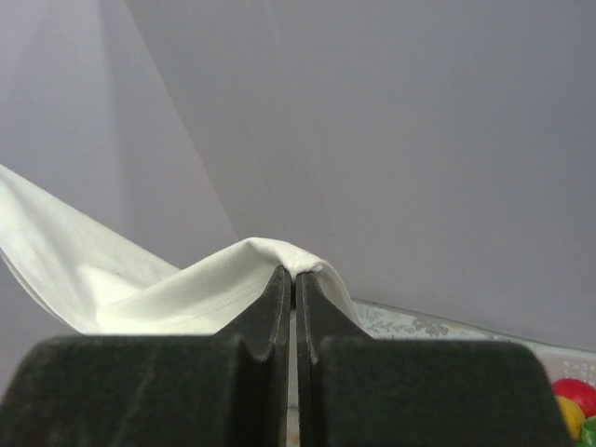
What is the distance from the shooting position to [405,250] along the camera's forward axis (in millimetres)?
791

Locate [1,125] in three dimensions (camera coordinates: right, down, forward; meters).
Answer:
(-0.560, -0.193, 0.683)

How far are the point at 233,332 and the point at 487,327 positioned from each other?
0.828m

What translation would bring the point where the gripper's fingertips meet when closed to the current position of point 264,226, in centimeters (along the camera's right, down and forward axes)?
(-9.3, -2.1, 89.3)

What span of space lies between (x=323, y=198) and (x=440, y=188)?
27.4 cm

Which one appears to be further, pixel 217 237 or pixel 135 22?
pixel 217 237

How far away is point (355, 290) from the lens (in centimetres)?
96.0

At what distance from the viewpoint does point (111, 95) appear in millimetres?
829

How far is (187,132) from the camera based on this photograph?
39.18 inches

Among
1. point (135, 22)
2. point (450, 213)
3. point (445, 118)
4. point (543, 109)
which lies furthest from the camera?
point (135, 22)

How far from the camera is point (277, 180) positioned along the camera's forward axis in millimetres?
908

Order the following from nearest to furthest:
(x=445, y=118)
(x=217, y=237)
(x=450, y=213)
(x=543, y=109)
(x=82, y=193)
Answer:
(x=543, y=109), (x=445, y=118), (x=450, y=213), (x=82, y=193), (x=217, y=237)

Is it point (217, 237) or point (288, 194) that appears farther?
point (217, 237)

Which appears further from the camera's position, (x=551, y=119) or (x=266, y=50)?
(x=266, y=50)

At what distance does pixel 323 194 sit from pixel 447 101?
344 mm

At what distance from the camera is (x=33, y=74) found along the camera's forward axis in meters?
0.714

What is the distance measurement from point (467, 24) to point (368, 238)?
45.9 cm

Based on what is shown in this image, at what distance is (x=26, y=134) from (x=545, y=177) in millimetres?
934

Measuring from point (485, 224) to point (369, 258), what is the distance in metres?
0.285

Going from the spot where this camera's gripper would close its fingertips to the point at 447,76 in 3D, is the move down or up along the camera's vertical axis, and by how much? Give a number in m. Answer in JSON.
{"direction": "up", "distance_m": 0.251}

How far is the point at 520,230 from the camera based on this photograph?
24.46 inches

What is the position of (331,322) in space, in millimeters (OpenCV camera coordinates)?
(8, 23, 87)

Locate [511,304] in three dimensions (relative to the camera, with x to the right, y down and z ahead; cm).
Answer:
(41.7, 14.9, 70.8)

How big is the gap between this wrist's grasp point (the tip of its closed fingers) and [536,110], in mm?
532

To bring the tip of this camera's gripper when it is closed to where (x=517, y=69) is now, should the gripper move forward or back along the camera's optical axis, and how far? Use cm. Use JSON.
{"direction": "forward", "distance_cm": 35.3}

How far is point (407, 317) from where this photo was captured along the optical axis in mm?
850

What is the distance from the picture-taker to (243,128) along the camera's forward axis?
2.869 ft
